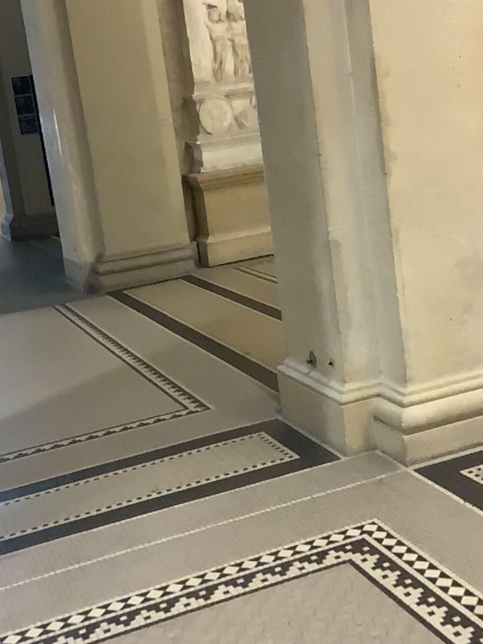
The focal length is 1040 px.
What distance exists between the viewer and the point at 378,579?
3.06 m

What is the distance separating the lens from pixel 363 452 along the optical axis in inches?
158

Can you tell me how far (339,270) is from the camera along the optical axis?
3.95 meters

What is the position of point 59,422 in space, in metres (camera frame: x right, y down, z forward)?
(-0.83, 0.46, 4.81)

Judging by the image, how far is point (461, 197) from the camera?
388 cm

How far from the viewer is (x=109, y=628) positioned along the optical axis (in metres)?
2.98

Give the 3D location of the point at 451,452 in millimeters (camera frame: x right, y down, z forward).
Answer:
(781, 483, 3897)

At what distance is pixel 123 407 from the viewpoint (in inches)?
194

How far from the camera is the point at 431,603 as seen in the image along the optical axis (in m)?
2.89

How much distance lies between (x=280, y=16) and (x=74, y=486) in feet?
6.47

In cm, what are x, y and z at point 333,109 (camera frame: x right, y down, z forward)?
(34, -77, 376)

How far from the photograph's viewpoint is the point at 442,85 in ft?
12.3

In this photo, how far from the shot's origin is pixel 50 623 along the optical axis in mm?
3039
